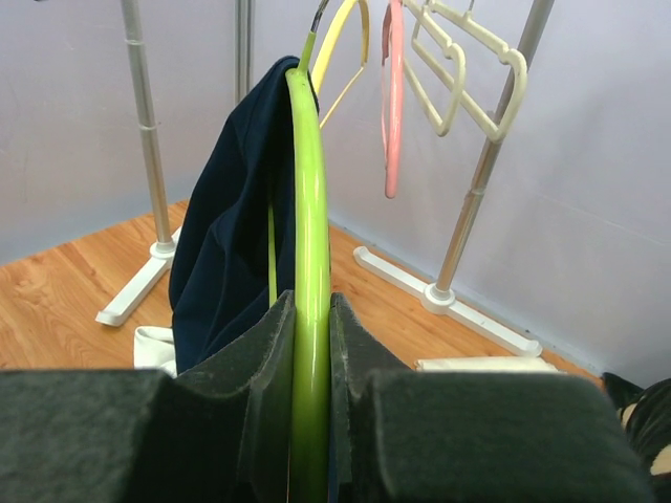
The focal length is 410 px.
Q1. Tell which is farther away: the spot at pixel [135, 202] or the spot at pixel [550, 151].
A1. the spot at pixel [135, 202]

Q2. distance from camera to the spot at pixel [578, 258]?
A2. 64.9 cm

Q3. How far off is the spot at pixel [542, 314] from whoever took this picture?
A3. 72.4 cm

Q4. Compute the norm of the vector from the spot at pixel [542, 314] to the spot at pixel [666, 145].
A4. 32.7 cm

